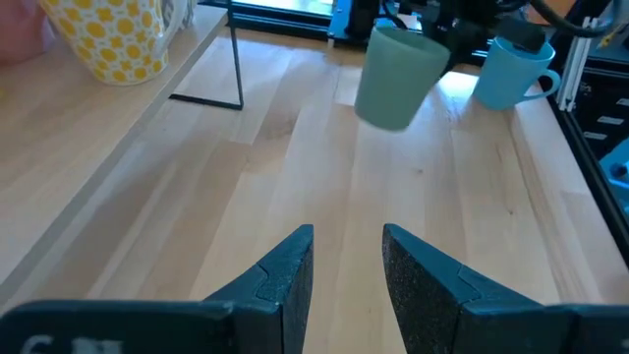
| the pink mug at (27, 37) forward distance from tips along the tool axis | 20 cm |
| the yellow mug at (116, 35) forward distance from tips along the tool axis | 16 cm |
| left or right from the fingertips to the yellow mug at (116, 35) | left |
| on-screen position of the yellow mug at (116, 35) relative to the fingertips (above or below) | above |
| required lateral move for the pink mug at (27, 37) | left |
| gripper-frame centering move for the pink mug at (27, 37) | left by 26 cm / up by 8 cm |
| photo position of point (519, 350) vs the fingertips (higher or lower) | lower |
